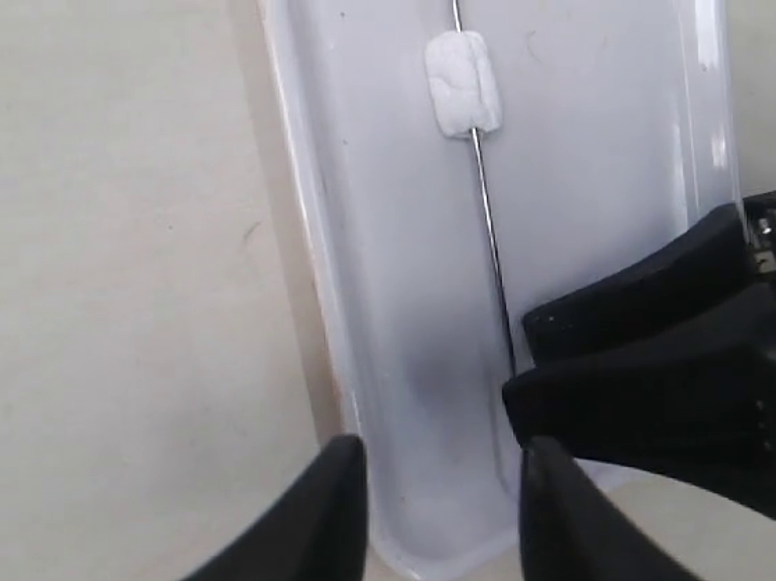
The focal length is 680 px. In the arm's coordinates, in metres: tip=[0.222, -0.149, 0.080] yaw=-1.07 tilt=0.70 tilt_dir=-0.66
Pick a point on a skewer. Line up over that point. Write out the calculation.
Skewer: pixel (492, 235)
Spot straight below the gripper: (261, 396)
Gap right in the image ≈ 0.079 m
Gap up in the image ≈ 0.042 m
Image right, in the arm's axes = (cos(yaw), sin(yaw)) = (cos(-1.07), sin(-1.07)) = (0.480, -0.877)
Image up, in the arm's axes = (-sin(yaw), cos(yaw)) = (0.877, 0.480)
Move = gap right × image right + gap up × image up = 0.079 × (0.480, -0.877) + 0.042 × (0.877, 0.480) = (0.075, -0.049) m
New position = tip + move = (0.222, -0.149) + (0.075, -0.049) = (0.297, -0.198) m
Distance to move = √(0.075² + (-0.049)²) = 0.090 m
Already lined up (within 0.02 m)? 0.090 ≥ 0.02, so no
